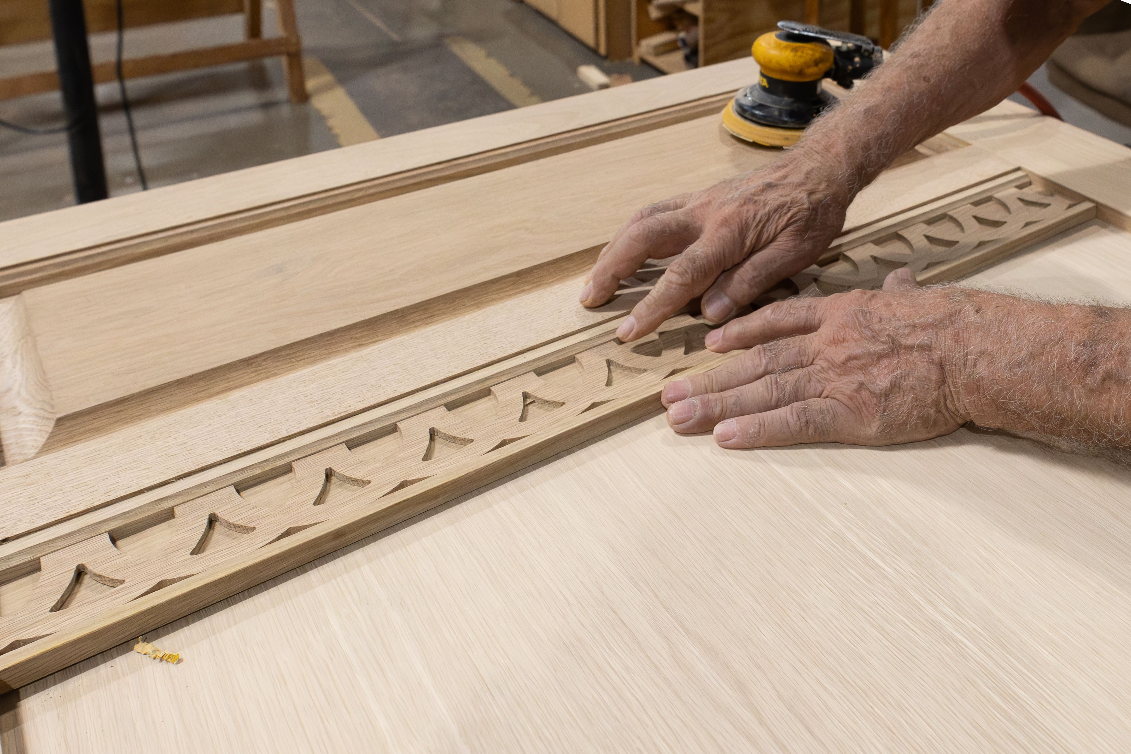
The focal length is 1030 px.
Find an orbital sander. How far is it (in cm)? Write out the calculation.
Location: (796, 80)
Endpoints: (731, 132), (857, 34)
Span in the image = √((857 - 731)² + (132 - 34)²) = 160 px
Actual span ≈ 17.0 cm
Distance from the camera = focal length · actual span / span in the image = 1030 · 17.0 / 160 = 109.4 cm
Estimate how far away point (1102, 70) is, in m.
1.417
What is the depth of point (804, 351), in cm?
80.0
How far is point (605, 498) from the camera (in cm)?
74.1
